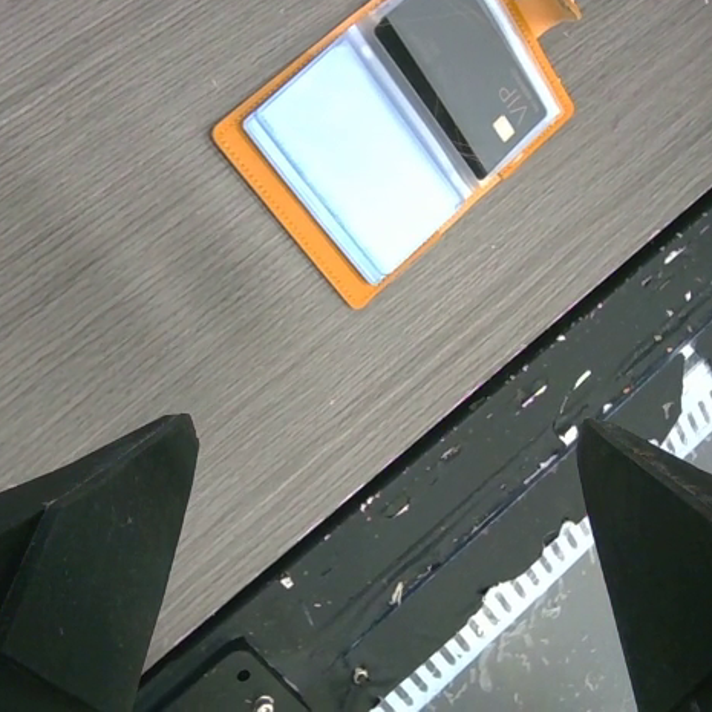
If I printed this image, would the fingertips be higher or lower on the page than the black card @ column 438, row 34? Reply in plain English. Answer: The fingertips are lower in the image.
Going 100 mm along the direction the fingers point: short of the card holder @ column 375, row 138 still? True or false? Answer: true
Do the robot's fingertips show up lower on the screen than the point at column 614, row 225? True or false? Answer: True.
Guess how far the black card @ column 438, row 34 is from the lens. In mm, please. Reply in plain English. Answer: The black card @ column 438, row 34 lies at roughly 306 mm from the camera.
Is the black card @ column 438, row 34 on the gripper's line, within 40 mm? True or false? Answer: true
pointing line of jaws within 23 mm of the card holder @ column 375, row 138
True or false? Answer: false
